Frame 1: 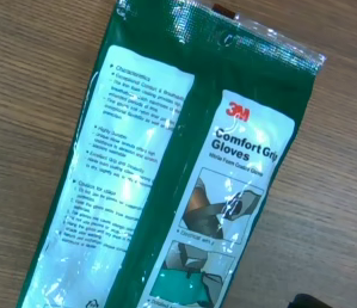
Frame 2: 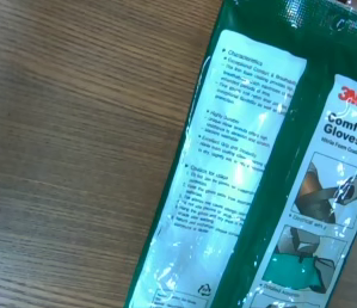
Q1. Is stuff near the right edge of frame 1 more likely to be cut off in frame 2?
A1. yes

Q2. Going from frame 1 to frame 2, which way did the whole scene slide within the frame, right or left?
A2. right

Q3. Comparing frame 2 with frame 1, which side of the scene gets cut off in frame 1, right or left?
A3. left

